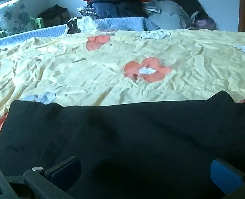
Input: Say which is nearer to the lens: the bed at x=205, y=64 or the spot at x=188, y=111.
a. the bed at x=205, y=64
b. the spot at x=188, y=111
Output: b
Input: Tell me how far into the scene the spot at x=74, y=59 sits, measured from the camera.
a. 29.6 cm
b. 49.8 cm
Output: b
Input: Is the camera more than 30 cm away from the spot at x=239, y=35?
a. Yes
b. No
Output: a
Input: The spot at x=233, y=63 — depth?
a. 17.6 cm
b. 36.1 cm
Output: b
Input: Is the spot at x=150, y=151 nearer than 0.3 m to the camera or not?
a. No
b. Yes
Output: b
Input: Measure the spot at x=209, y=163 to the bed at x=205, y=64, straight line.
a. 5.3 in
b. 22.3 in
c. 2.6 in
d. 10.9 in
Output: d
